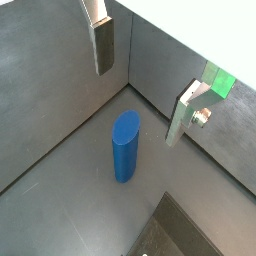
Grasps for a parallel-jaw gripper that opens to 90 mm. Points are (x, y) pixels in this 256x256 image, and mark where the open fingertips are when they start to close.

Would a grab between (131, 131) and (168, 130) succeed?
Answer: No

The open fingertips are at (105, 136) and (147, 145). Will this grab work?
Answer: Yes

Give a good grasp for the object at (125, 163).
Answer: [[107, 141], [145, 142]]

